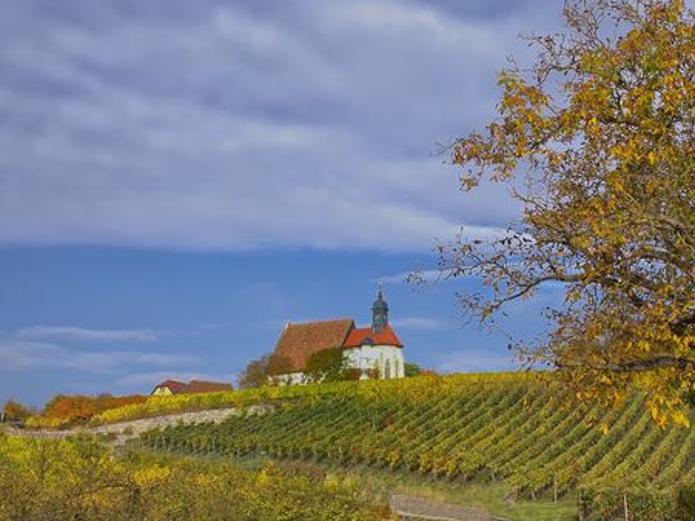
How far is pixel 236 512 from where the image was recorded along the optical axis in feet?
95.6

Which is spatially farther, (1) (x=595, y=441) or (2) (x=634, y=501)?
(1) (x=595, y=441)

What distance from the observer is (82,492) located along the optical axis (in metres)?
25.5

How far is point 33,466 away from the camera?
1516 inches

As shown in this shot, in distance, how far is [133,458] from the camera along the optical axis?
6180 cm

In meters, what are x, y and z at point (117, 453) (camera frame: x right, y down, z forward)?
(-16.23, 13.86, 79.67)

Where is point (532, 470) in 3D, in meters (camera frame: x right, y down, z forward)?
(9.52, 10.79, 53.14)

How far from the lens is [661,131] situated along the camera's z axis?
1959 centimetres

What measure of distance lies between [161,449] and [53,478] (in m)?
53.0

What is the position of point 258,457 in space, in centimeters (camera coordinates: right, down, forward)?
(-573, 1308, 7224)

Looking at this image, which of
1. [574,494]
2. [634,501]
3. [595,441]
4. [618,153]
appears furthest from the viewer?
[595,441]

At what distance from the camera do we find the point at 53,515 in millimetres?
24535

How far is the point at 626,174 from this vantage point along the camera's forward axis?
1967 cm

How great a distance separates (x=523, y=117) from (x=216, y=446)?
6266 centimetres

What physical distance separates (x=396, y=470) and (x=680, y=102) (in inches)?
1816

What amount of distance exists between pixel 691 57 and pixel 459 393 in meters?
60.9

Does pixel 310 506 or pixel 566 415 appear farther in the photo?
pixel 566 415

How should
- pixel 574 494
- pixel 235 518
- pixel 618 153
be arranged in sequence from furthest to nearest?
pixel 574 494
pixel 235 518
pixel 618 153

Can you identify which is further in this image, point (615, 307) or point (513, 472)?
point (513, 472)

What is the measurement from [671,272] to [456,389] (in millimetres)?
60717

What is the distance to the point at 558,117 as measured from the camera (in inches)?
815

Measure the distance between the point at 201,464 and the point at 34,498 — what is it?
34.5m

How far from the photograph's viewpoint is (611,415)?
204 ft
